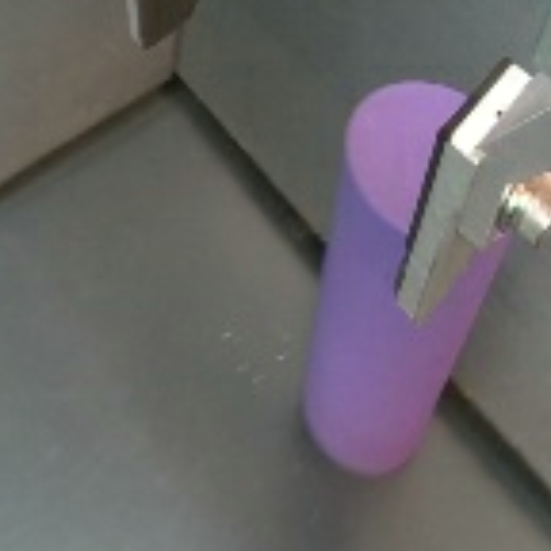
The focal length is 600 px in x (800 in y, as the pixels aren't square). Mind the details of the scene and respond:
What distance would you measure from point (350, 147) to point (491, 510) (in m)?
0.125

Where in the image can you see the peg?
(384, 281)

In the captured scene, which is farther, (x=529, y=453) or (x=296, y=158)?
(x=296, y=158)

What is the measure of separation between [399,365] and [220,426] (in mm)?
80

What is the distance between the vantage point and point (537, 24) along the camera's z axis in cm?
23.4

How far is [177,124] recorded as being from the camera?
312 mm

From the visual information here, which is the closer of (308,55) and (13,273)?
(13,273)

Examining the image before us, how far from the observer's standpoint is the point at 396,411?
202 millimetres

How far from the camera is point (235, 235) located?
28.0 centimetres

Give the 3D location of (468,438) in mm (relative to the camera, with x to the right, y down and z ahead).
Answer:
(76, 48, 241)

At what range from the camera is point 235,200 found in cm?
29.0

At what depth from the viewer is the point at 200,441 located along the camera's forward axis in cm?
23.0

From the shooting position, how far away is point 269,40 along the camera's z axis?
11.44 inches

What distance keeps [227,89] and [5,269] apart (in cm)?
12.5

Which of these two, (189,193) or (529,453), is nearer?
(529,453)

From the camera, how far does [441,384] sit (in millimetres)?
203

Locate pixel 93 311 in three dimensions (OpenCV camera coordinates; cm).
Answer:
(-7.8, 1.2, 25.2)

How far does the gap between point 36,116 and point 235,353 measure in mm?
131
